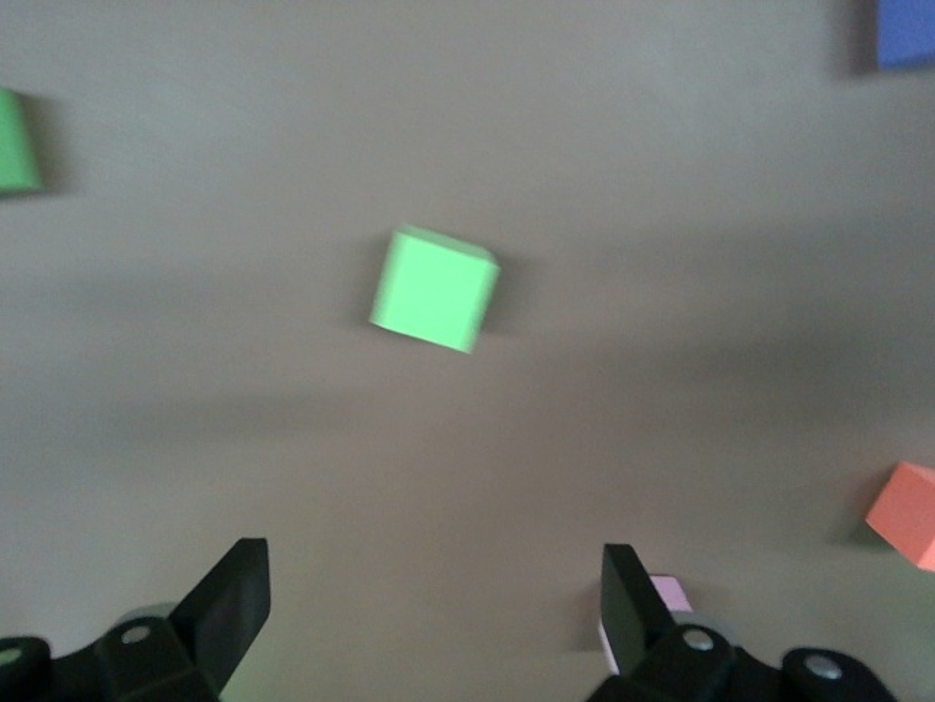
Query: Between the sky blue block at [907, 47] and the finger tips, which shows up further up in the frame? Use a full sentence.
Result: In the frame, the sky blue block at [907, 47] appears further up.
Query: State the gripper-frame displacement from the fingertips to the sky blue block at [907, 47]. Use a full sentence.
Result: The displacement from the fingertips to the sky blue block at [907, 47] in the end-effector frame is 0.295 meters to the right, 0.246 meters up and 0.227 meters forward.
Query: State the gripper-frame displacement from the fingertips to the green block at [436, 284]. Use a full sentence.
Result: The displacement from the fingertips to the green block at [436, 284] in the end-effector frame is 0.012 meters to the left, 0.091 meters up and 0.198 meters forward.
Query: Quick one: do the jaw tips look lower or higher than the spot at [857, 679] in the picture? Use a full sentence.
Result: The jaw tips are higher in the picture.
